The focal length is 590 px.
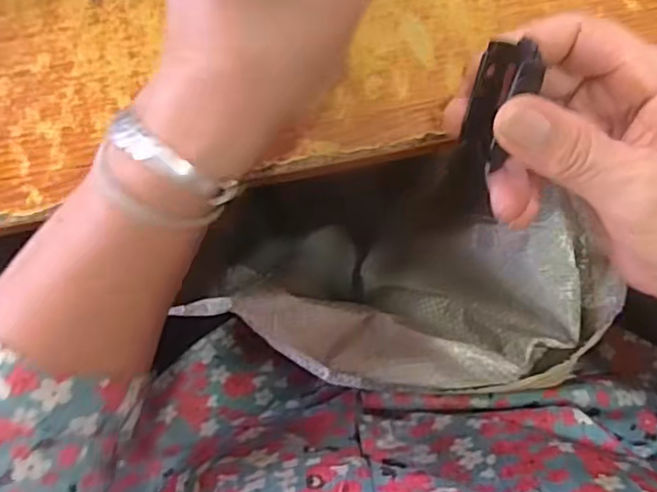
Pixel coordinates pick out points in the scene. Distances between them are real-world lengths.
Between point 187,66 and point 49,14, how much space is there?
14.8 centimetres

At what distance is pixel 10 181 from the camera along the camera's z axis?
304mm

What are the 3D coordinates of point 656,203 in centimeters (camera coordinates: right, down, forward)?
(11.2, -1.4, 18.4)

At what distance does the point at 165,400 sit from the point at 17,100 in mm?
223

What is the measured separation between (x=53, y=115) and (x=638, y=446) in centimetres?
37.5

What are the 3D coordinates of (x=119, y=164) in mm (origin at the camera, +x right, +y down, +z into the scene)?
(-69, -30, 213)

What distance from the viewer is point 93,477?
26.8cm

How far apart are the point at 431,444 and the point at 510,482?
0.196ft

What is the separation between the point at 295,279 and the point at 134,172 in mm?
180

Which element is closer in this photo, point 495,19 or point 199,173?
point 199,173

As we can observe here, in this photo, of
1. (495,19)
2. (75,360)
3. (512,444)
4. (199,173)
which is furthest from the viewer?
(512,444)

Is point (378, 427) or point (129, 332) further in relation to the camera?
point (378, 427)

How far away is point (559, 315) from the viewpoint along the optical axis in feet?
1.16

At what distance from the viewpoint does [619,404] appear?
36.3 cm

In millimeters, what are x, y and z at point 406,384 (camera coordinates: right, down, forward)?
(51, 82, 372)

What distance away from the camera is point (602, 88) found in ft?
0.67

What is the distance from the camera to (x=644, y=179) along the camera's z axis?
0.18 m

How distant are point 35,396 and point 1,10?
0.624 feet

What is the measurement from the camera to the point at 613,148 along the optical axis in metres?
0.19

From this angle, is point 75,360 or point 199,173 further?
point 75,360

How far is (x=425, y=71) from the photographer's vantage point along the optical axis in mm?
270

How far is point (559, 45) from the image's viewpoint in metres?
0.20

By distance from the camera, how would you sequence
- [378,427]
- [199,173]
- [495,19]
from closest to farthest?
1. [199,173]
2. [495,19]
3. [378,427]
